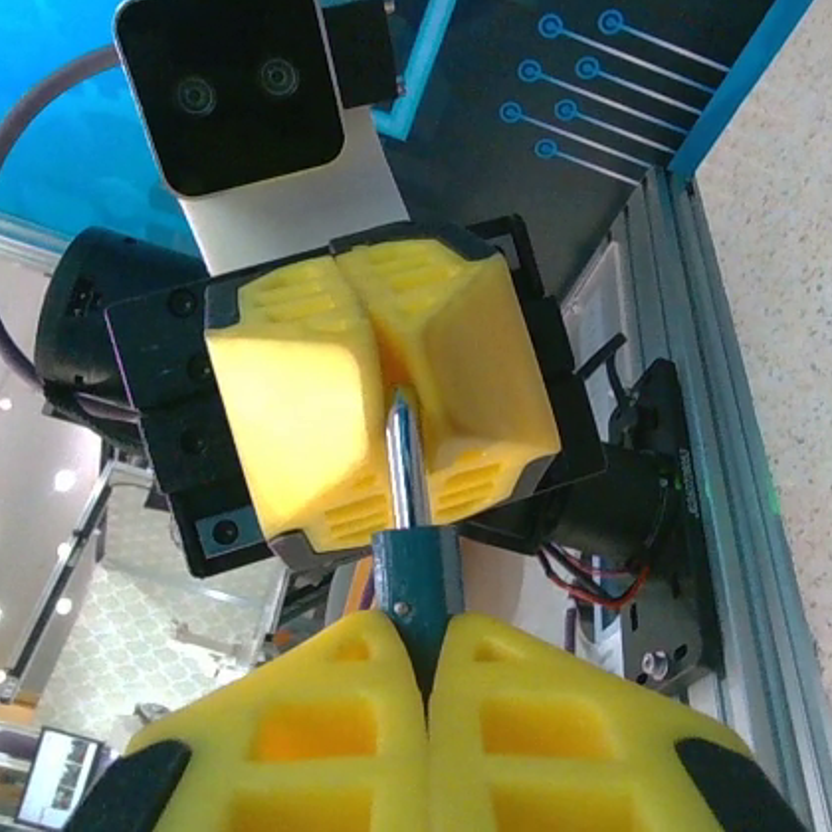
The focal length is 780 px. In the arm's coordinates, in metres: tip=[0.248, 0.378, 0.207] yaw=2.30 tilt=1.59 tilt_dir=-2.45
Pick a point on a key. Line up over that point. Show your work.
Key: pixel (405, 468)
Spot straight below the gripper: right of the picture
Error right in the picture ≈ 0.017 m, ignoring height (the point only appears left of the landing spot because of the viewpoint)
Error up in the picture ≈ 0.012 m
Picture right, in the arm's axes = (cos(yaw), sin(yaw)) = (cos(2.30), sin(2.30)) = (-0.666, 0.746)
Picture up, in the arm's axes = (-sin(yaw), cos(yaw)) = (-0.746, -0.666)
Move = error right × picture right + error up × picture up = 0.017 × (-0.666, 0.746) + 0.012 × (-0.746, -0.666) = (-0.020, 0.005) m
New position = tip + move = (0.248, 0.378) + (-0.020, 0.005) = (0.228, 0.383) m
Distance to move = √((-0.020)² + 0.005²) = 0.021 m
Lined up before the move (within 0.02 m)? 0.021 ≥ 0.02, so no
